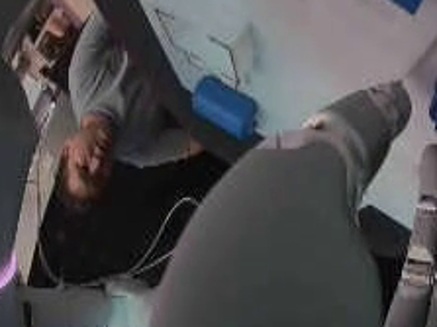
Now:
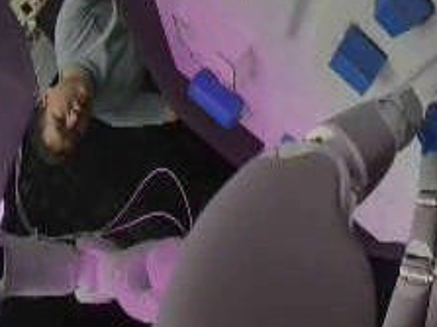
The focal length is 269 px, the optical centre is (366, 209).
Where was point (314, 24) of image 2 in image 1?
out of view
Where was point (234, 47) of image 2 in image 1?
[228, 29]
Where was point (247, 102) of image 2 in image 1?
[258, 103]
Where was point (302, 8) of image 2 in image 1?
out of view
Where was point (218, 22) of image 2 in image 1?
[206, 0]
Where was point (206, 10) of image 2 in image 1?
out of view
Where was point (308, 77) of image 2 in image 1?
[326, 36]
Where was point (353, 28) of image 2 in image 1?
out of view
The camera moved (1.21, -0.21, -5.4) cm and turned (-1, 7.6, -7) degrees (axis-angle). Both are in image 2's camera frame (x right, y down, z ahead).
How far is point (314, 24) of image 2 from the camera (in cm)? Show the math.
In image 1: out of view, so can't triangulate
Depth ≈ 13.1 cm
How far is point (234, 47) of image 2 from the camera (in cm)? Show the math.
In image 1: (228, 29)
Lens distortion: too large to triangulate
Depth ≈ 18.2 cm
